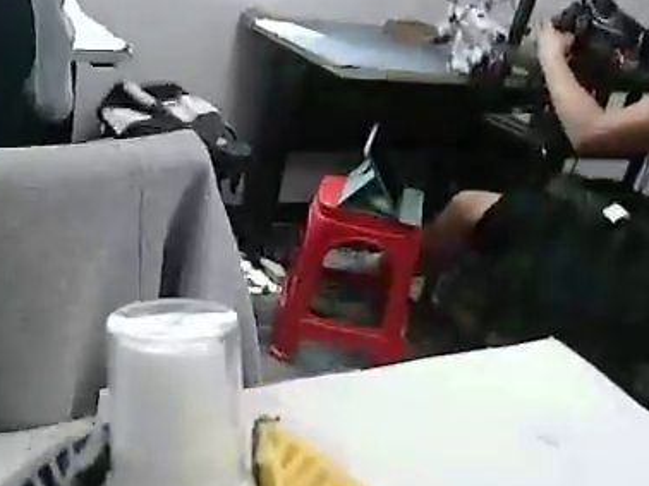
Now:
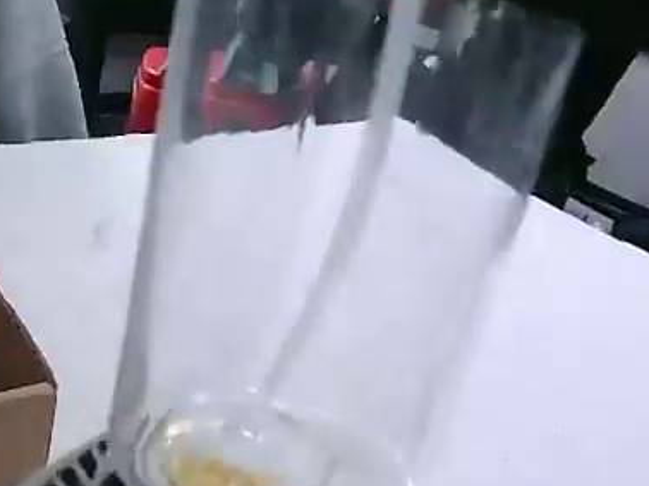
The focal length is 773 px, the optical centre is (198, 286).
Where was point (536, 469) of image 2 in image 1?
out of view
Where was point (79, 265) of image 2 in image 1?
out of view
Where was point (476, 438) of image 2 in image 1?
out of view
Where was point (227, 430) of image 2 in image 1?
out of view
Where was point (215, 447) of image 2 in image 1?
out of view
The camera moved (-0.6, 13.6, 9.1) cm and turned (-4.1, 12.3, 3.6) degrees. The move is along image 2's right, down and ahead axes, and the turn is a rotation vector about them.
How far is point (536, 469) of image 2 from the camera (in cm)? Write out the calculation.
Match in image 1: out of view, so can't triangulate
Depth ≈ 35.1 cm
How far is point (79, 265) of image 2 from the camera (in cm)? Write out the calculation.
Match in image 1: out of view, so can't triangulate
Depth ≈ 42.4 cm
